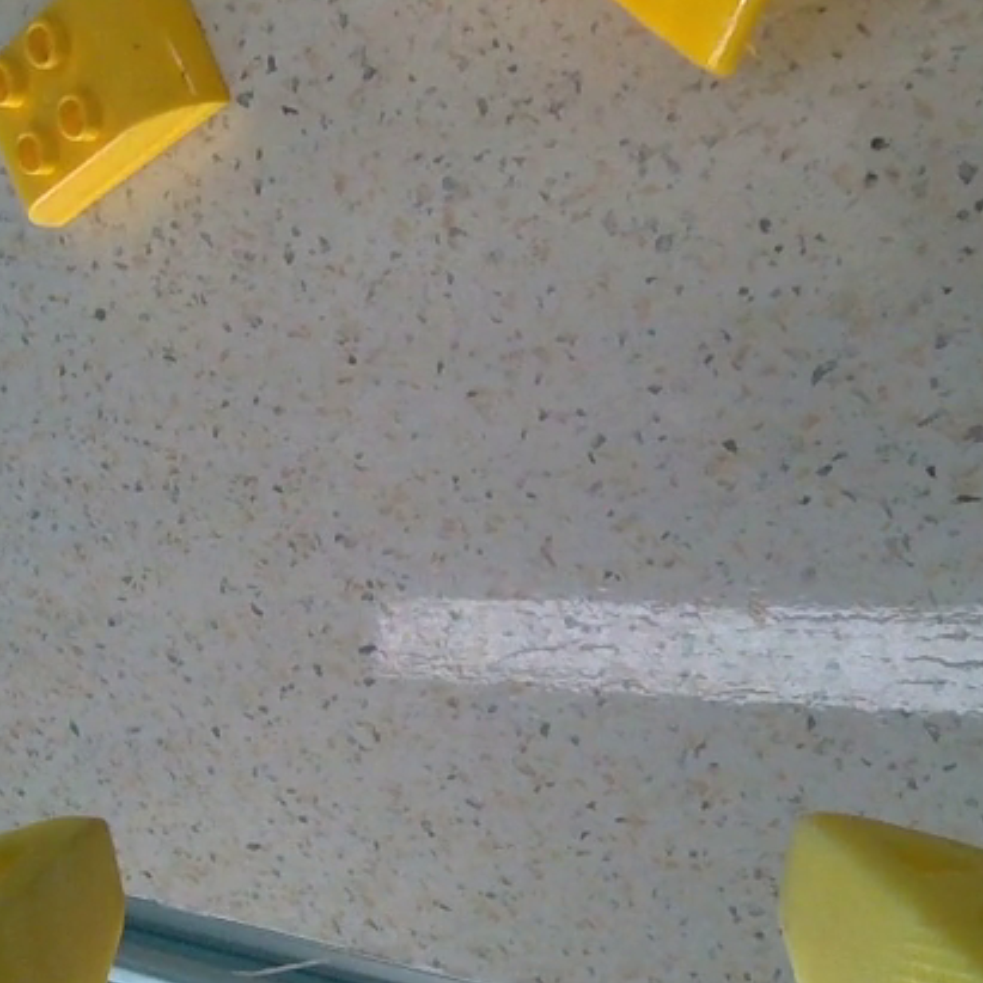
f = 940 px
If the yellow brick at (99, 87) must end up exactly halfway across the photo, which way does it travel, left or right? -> Right
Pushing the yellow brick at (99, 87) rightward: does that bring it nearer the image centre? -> Yes
